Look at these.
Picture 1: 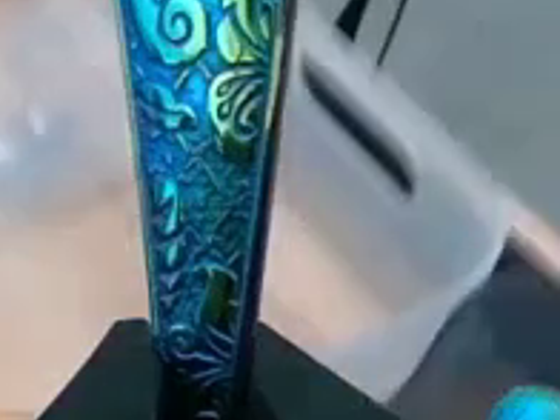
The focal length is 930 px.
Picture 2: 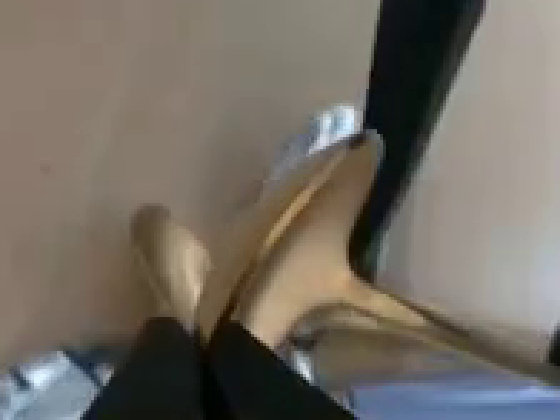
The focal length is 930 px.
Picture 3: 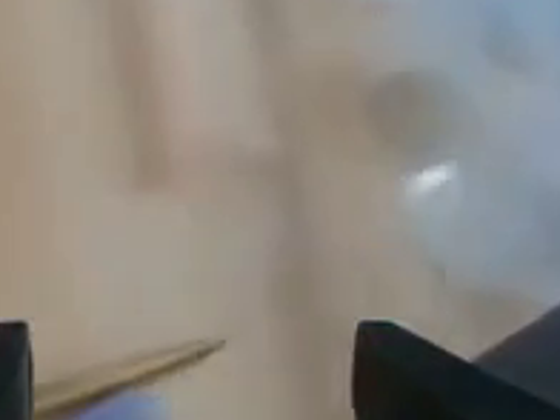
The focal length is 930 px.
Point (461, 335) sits 337 mm from the camera.
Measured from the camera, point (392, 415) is 99 mm away.
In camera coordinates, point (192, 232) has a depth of 280 mm.
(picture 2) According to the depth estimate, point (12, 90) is 179 mm from the camera.
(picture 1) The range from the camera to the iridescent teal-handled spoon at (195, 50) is 82 mm.
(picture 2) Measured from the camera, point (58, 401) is 164 mm away.
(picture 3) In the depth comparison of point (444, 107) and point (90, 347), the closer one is point (90, 347).
